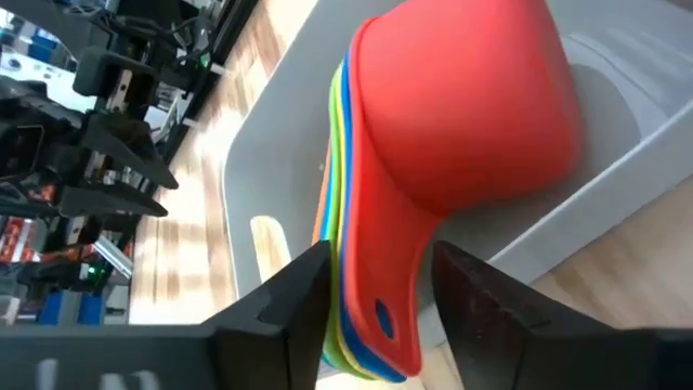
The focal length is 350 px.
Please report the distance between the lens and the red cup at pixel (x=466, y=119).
Around 3.8 inches.
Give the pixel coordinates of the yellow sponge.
I can't see the yellow sponge here.
